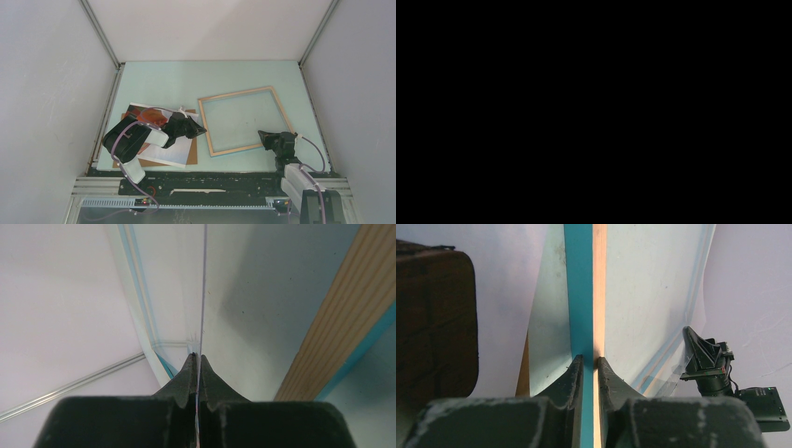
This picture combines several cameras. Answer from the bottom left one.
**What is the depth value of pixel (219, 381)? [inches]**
3.8

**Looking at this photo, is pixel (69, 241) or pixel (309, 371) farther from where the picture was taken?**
pixel (69, 241)

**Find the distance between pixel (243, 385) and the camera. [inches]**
7.0

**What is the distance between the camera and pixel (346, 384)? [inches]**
3.4

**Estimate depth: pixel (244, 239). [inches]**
4.2

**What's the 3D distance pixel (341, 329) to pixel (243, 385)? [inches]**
4.4

